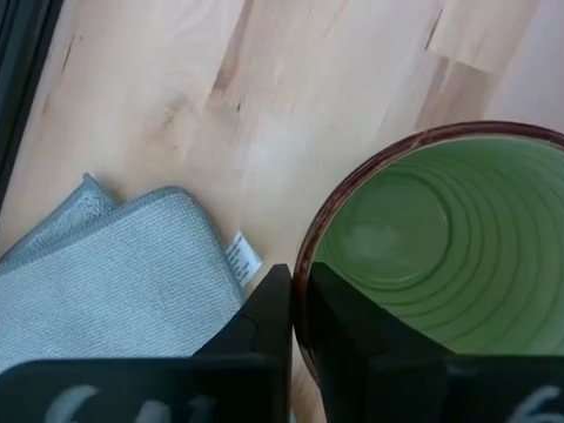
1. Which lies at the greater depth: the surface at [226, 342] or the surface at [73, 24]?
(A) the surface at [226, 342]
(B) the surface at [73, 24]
B
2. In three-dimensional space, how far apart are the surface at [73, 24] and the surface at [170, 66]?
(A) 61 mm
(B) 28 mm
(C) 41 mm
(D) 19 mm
A
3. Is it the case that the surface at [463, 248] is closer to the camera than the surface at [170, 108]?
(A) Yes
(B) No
A
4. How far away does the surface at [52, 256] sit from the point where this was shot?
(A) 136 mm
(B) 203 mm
B
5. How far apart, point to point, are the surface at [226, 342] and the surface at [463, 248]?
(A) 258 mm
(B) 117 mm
B
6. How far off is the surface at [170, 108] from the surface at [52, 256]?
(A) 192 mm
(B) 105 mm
B
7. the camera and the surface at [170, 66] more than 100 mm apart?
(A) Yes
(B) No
A
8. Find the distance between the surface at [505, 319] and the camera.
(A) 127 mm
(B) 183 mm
A
